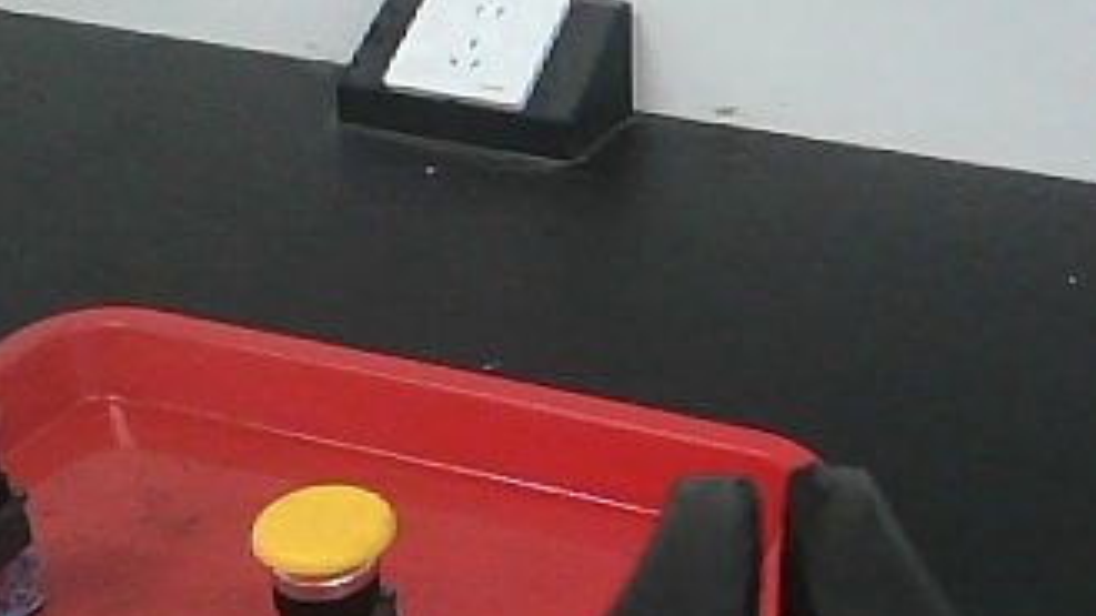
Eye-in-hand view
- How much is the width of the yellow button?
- Around 3.8 centimeters
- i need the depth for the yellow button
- Around 45.6 centimeters
